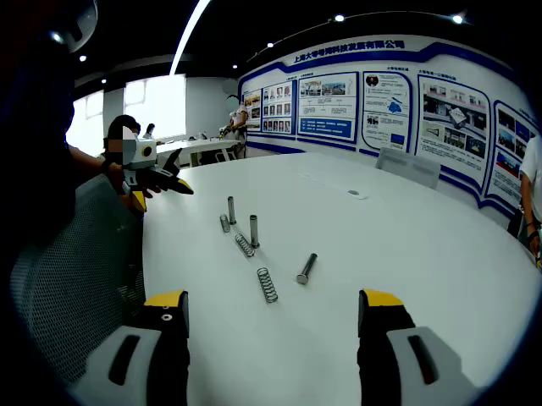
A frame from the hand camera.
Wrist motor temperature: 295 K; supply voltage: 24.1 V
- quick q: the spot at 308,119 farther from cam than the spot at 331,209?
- yes
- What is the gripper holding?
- Nothing
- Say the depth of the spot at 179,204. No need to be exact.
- ~45 cm
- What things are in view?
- White table, springs, metal pins, gripper fingers, wall posters, people, clear plastic box, another gripper
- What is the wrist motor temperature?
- The wrist motor temperature is 295 K.
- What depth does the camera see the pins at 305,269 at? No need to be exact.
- ~24 cm
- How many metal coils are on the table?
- There are three metal coils on the table.
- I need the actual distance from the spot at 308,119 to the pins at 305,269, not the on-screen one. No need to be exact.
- ~287 cm
